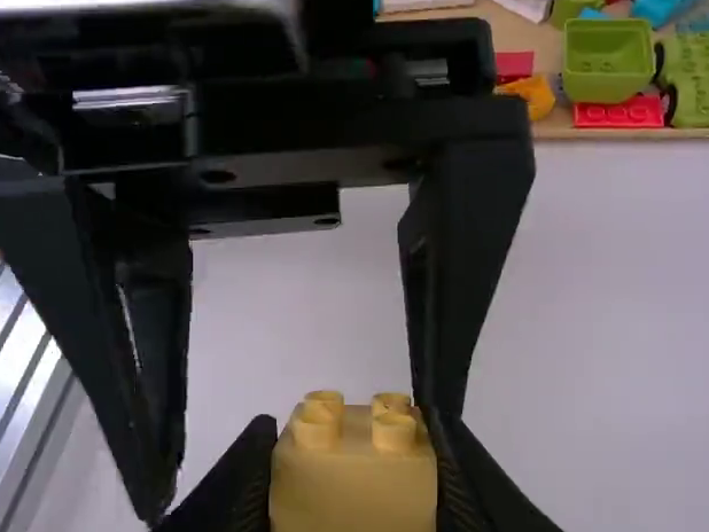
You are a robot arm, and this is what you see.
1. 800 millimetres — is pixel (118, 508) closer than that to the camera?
Yep.
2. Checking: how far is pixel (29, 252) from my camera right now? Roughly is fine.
85 millimetres.
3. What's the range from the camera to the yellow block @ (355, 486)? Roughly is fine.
81 millimetres.
